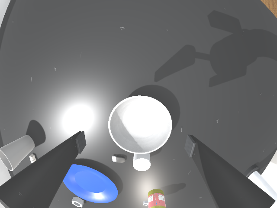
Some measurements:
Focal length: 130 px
<question>In the wrist cam view, is the plate @ (x=90, y=184) up or down from where the gripper points, and by how much?</question>
<answer>0.231 m down.</answer>
<question>What's the spacing between the jaw tips and the cylinder?</question>
<answer>~0.127 m.</answer>
<question>How far is it from the fingertips to the nut @ (x=145, y=203)?</question>
<answer>~0.319 m.</answer>
<question>how far do I still have to push forward to be even with the plate @ (x=90, y=184)</question>
<answer>~0.116 m.</answer>
